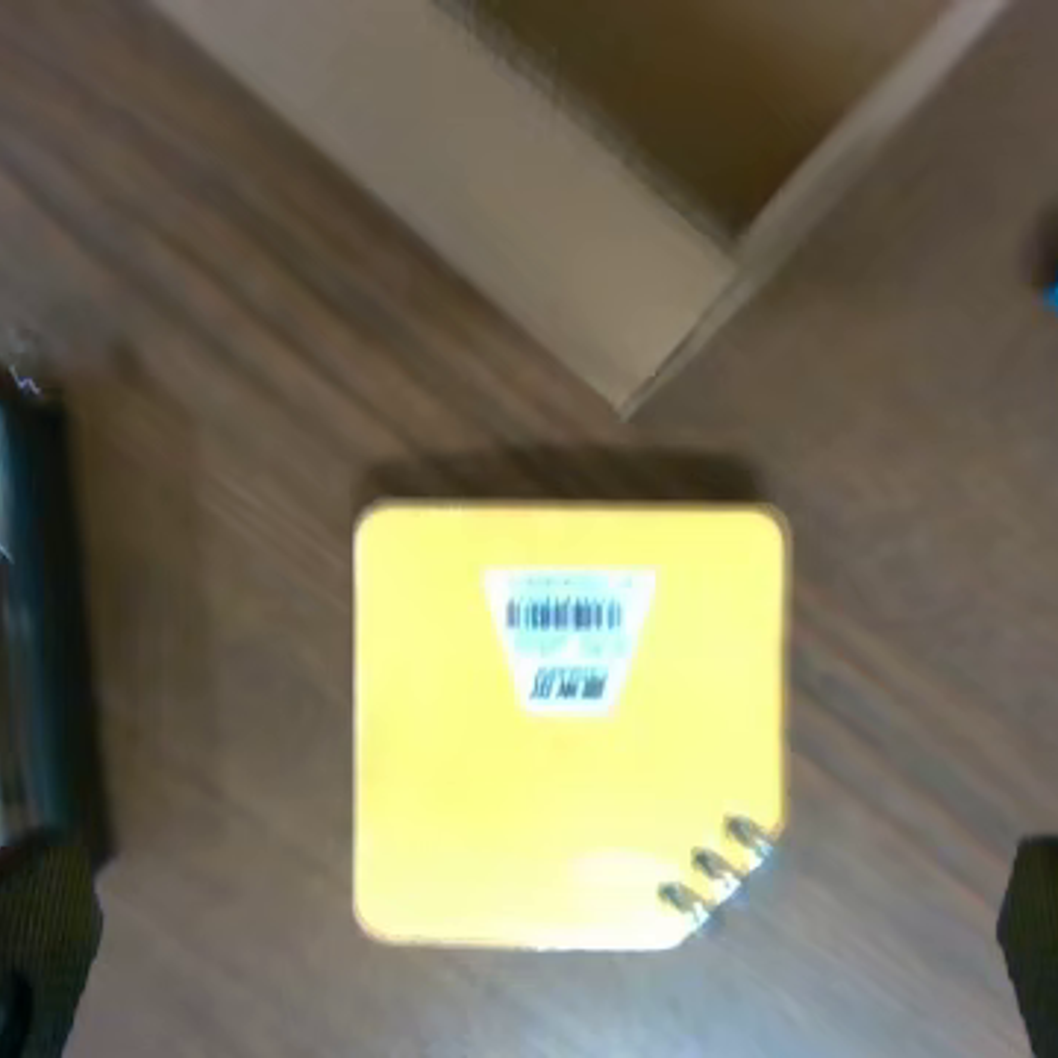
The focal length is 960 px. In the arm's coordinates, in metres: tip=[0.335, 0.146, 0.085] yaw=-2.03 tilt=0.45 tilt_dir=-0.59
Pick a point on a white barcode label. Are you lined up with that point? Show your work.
White barcode label: at (565, 612)
Where the gripper would land: (526, 725)
Offset right in the picture ≈ 0.006 m
Offset up in the picture ≈ 0.021 m
Picture right, in the arm's axes = (cos(yaw), sin(yaw)) = (cos(-2.03), sin(-2.03)) = (-0.443, -0.896)
Picture up, in the arm's axes = (-sin(yaw), cos(yaw)) = (0.896, -0.443)
Move = offset right × picture right + offset up × picture up = 0.006 × (-0.443, -0.896) + 0.021 × (0.896, -0.443) = (0.016, -0.015) m
New position = tip + move = (0.335, 0.146) + (0.016, -0.015) = (0.351, 0.131) m
Distance to move = √(0.016² + (-0.015)²) = 0.022 m
Lined up (within 0.02 m)? 0.022 ≥ 0.02, so no
